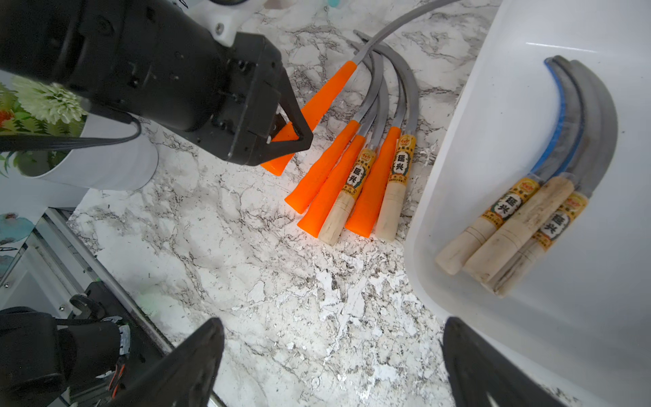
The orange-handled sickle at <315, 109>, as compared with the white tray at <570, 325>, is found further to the left in the image.
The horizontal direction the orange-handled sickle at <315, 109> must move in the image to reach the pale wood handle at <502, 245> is right.
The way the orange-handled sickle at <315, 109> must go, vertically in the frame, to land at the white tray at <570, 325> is down.
